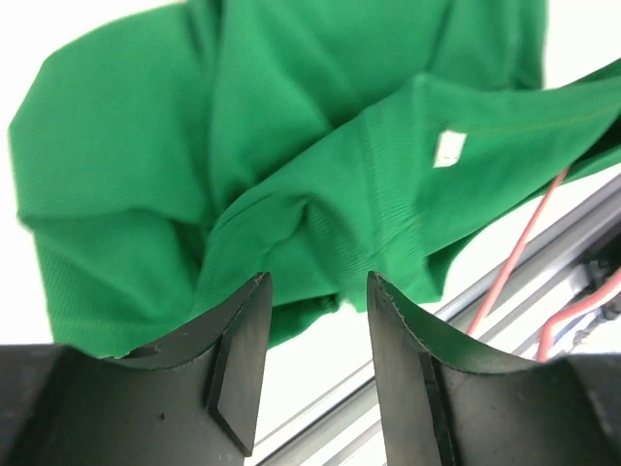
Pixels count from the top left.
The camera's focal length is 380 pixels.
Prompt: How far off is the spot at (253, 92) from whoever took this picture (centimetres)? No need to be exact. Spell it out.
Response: fourteen centimetres

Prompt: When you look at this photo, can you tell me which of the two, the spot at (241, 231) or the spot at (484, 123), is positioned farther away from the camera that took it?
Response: the spot at (484, 123)

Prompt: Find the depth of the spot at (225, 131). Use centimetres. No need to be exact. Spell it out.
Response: fourteen centimetres

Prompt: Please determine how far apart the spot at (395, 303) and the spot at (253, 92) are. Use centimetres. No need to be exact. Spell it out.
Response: nine centimetres

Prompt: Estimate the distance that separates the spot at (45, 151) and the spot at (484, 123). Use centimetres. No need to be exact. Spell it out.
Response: nineteen centimetres

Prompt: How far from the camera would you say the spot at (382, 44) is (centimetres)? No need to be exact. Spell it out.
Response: nineteen centimetres

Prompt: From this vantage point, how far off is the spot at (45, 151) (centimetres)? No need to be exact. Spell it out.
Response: fourteen centimetres

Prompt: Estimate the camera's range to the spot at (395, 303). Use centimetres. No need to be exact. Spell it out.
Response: eleven centimetres

